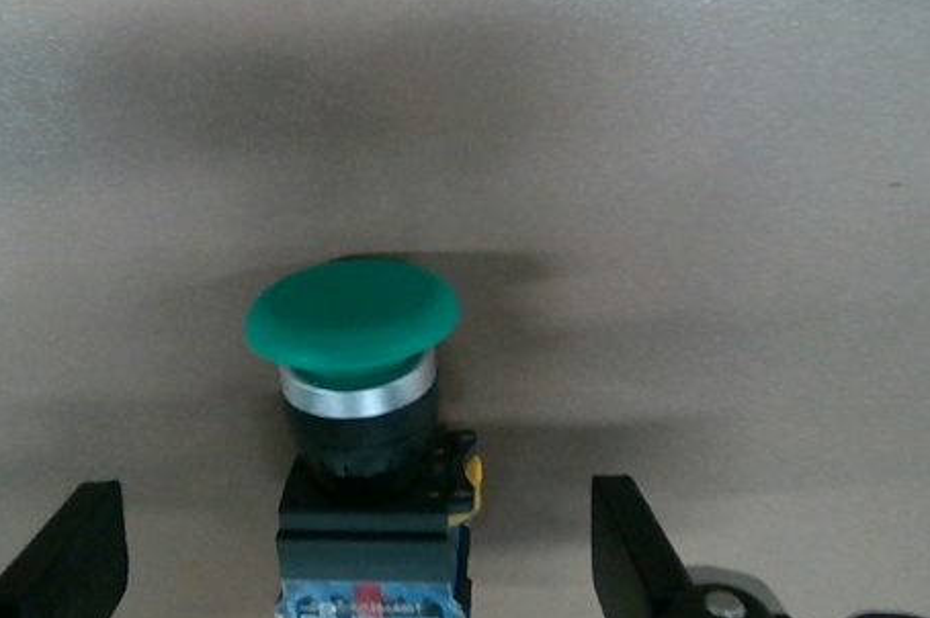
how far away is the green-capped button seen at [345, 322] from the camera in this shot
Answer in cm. Somewhere near 14.1 cm.
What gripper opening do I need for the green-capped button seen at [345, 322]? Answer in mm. 38 mm
